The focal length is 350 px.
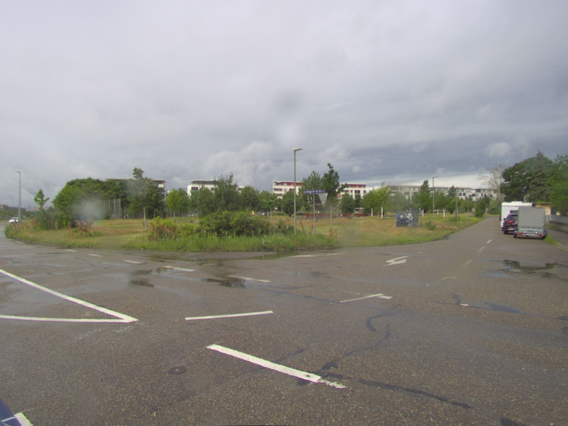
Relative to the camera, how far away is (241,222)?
761 inches

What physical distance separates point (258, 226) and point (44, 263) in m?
10.3

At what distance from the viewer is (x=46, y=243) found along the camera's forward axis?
829 inches

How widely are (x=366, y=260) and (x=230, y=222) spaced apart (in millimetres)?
8549

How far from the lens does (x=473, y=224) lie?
5954 cm

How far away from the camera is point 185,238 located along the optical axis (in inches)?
710

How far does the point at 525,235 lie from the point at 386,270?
18.4 metres

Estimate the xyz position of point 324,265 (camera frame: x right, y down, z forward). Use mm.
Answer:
(1320, 1685, 11852)

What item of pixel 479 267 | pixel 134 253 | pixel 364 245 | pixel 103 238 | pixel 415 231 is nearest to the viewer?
pixel 479 267

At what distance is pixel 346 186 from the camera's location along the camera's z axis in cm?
3831

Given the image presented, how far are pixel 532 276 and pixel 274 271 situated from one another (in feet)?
22.3

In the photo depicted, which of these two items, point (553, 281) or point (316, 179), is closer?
point (553, 281)

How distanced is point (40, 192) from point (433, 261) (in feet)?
182

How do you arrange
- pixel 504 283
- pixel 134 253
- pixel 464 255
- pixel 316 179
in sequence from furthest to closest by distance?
1. pixel 316 179
2. pixel 134 253
3. pixel 464 255
4. pixel 504 283

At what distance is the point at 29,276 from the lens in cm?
955

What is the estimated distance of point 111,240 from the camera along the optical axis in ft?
74.2

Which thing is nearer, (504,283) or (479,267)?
(504,283)

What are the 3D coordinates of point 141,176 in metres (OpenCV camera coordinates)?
(-12.99, -3.20, 31.43)

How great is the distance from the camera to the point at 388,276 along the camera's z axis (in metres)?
9.57

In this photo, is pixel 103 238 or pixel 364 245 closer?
pixel 364 245

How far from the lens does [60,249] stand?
63.0 ft

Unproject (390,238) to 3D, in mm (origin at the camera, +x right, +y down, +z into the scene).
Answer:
(7691, 1790, 26350)

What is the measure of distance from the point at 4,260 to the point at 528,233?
94.7ft
